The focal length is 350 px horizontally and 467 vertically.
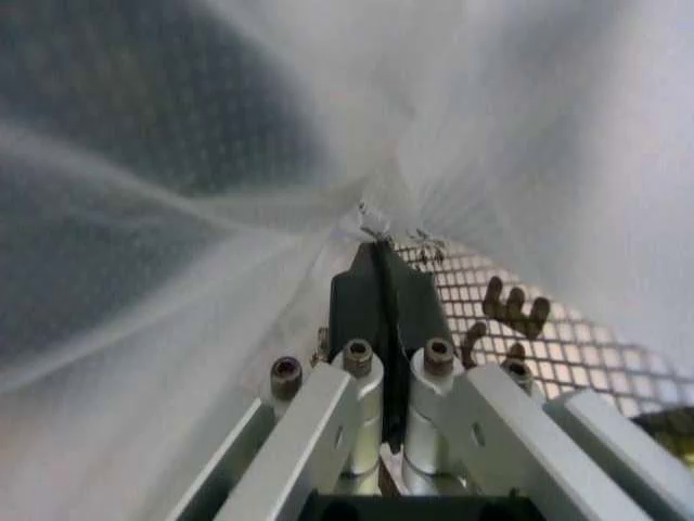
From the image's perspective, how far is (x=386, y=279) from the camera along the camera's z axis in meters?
0.123

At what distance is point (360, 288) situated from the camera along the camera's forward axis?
120mm
